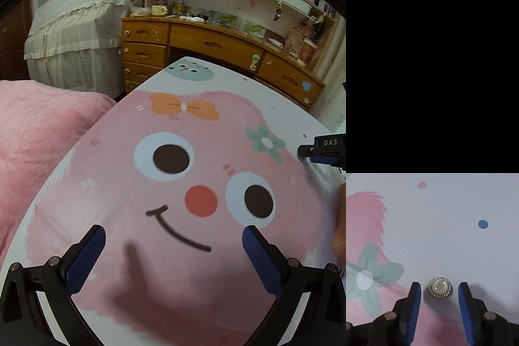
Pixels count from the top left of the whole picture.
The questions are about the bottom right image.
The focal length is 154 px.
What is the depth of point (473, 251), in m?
0.146
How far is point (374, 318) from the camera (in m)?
0.129
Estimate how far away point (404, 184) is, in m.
0.188
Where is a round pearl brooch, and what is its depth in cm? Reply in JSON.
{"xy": [439, 286], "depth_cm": 13.6}
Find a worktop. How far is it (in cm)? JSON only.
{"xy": [464, 186], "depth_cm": 17.7}
